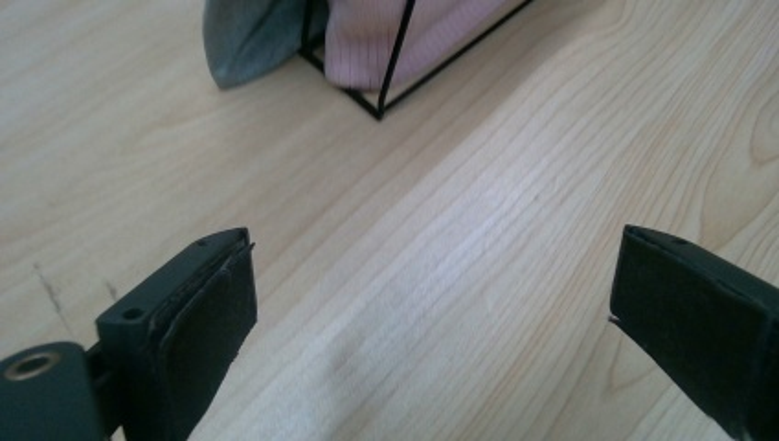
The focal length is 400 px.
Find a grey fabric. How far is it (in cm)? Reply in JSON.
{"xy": [252, 28], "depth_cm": 20.1}
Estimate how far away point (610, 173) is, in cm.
17.8
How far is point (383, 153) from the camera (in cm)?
19.1
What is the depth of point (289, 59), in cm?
22.2
